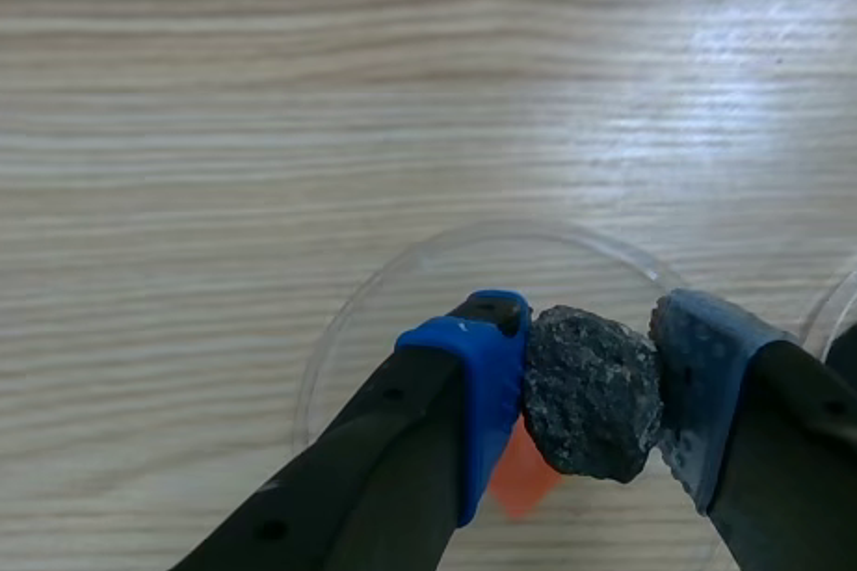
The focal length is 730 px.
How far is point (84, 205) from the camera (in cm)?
15.2
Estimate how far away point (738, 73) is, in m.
0.16
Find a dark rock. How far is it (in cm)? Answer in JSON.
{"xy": [590, 384], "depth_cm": 13.0}
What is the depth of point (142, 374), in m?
0.15
